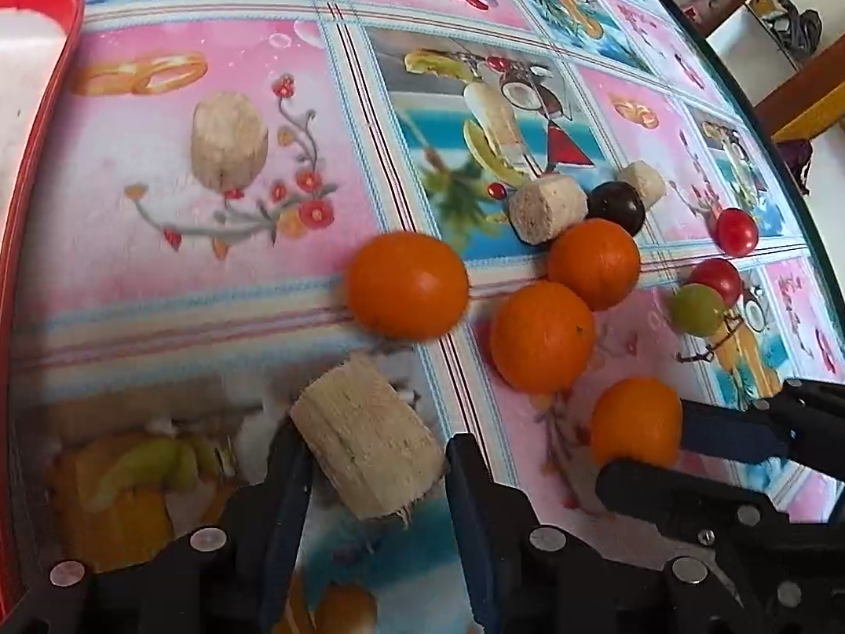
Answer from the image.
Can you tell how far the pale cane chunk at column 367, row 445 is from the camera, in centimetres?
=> About 10.6 cm.
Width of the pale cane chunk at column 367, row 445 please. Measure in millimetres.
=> About 27 mm.
